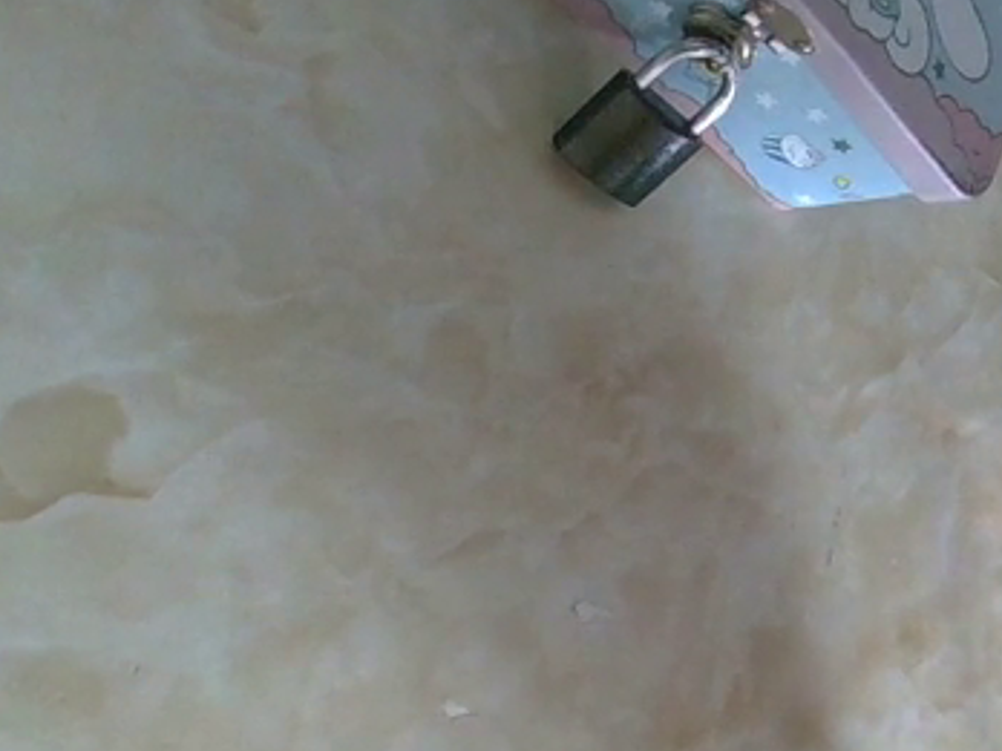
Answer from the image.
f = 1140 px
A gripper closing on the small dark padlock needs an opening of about 3.1 cm.
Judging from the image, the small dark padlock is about 5.0 cm long.
